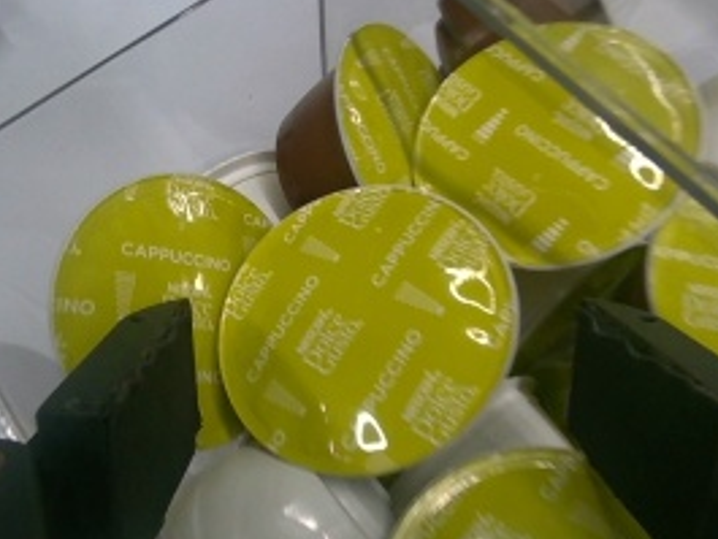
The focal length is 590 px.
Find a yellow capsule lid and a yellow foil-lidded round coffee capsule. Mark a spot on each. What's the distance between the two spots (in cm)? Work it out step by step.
Yellow capsule lid: at (518, 153), depth: about 11.7 cm
Yellow foil-lidded round coffee capsule: at (369, 312), depth: about 9.9 cm
Gap in the image plane: about 4.4 cm
Depth gap = 11.7 - 9.9 = 1.8 cm
Distance = sqrt(gap in the image plane^2 + depth gap^2) = sqrt(4.4^2 + 1.8^2) = 4.8 cm
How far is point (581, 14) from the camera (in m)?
0.12
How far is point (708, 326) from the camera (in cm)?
9.9
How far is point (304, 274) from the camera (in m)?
0.11
